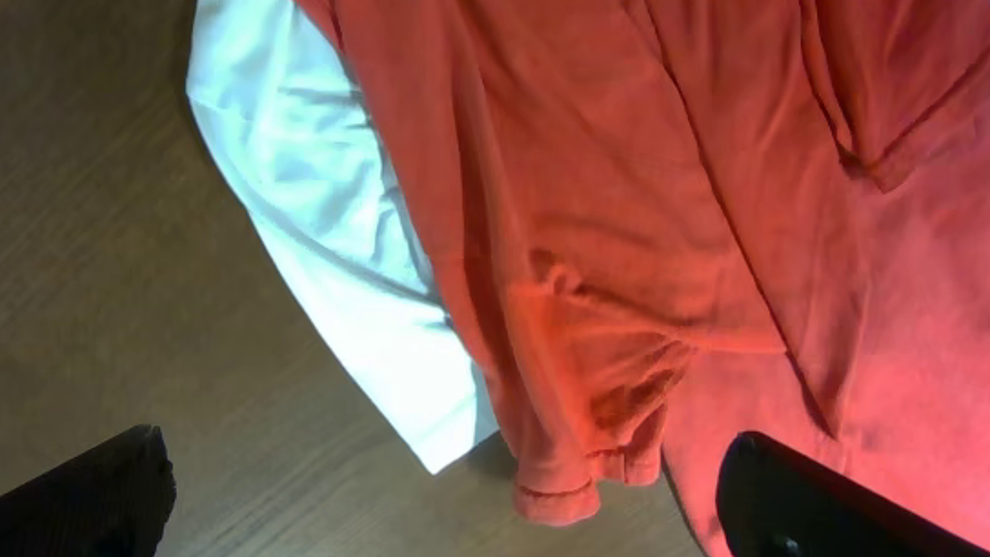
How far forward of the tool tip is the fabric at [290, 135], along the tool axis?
about 7.3 in

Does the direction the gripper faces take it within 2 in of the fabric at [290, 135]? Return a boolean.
false

